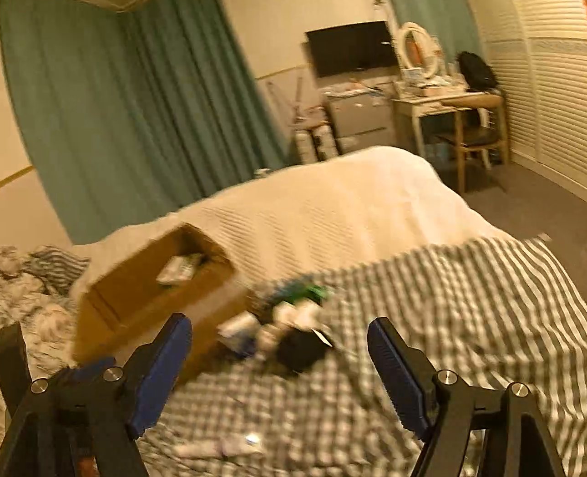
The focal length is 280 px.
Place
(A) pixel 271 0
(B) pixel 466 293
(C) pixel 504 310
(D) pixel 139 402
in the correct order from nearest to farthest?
(D) pixel 139 402, (C) pixel 504 310, (B) pixel 466 293, (A) pixel 271 0

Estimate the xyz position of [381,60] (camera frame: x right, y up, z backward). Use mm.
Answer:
(746, 1482, -1926)

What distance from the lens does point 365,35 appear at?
1.824m

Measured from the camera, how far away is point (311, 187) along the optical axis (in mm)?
697

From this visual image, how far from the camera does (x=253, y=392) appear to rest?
1.097 ft

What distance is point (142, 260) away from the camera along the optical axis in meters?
0.489

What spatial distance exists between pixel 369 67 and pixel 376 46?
209 millimetres

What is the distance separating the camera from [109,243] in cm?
88.0

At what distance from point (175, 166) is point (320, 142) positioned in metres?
1.300

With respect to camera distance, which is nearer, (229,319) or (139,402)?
(139,402)

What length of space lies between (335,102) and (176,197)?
1510mm

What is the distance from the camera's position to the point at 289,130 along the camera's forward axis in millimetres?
2305

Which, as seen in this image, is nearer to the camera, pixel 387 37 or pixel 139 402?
pixel 139 402

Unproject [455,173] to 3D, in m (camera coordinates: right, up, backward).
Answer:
(1.281, 0.511, -1.914)

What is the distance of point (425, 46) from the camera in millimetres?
1786

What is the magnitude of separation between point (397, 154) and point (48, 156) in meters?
1.480

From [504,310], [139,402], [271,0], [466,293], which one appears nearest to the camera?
[139,402]

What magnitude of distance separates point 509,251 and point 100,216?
5.524ft

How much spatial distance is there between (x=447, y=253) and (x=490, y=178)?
203.8 cm

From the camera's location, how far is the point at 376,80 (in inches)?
79.75

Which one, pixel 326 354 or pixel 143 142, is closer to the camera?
pixel 326 354

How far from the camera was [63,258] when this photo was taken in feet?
2.304

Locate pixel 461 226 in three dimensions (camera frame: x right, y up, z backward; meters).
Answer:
(0.308, 0.022, -0.449)
